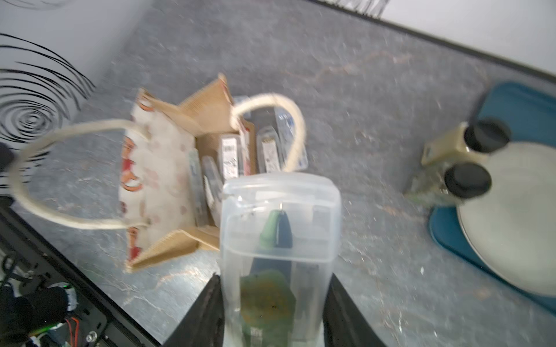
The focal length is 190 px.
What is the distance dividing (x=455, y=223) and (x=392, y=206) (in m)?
0.094

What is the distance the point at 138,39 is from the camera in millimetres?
479

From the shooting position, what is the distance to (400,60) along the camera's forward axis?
386mm

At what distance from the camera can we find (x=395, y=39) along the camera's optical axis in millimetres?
396

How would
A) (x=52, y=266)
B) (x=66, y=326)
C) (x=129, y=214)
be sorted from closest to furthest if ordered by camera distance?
1. (x=129, y=214)
2. (x=66, y=326)
3. (x=52, y=266)

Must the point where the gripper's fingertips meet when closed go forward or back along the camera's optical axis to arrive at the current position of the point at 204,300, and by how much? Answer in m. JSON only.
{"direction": "back", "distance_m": 0.020}

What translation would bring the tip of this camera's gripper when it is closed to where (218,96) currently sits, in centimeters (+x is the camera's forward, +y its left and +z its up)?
(17.4, 7.5, 14.9)

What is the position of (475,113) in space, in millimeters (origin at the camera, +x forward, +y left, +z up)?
(348, -364, 99)

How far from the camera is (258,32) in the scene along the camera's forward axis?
44.0 centimetres

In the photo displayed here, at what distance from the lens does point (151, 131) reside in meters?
0.286

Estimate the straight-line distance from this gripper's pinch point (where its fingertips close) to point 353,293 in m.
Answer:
0.287

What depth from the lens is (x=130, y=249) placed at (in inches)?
8.80

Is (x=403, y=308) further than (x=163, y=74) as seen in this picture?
No

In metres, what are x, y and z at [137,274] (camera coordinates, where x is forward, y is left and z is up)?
(0.363, 0.252, -0.177)

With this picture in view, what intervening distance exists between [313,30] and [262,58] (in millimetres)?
125

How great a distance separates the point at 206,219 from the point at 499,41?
24.39 inches

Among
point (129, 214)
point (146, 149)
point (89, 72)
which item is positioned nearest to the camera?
point (129, 214)

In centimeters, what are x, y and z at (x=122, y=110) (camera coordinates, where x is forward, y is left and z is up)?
(44.3, 34.2, 13.2)

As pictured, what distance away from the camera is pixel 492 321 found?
28.6 centimetres

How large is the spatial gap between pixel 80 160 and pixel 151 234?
33.4cm

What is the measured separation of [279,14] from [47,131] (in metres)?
0.623

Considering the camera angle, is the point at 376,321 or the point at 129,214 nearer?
the point at 129,214

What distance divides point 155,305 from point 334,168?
1.309 ft

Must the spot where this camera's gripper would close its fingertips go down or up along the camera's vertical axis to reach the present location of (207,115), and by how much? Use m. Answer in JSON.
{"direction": "up", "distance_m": 0.131}

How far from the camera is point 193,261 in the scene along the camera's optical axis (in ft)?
1.169

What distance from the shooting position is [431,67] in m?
0.375

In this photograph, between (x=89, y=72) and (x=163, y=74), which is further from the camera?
(x=89, y=72)
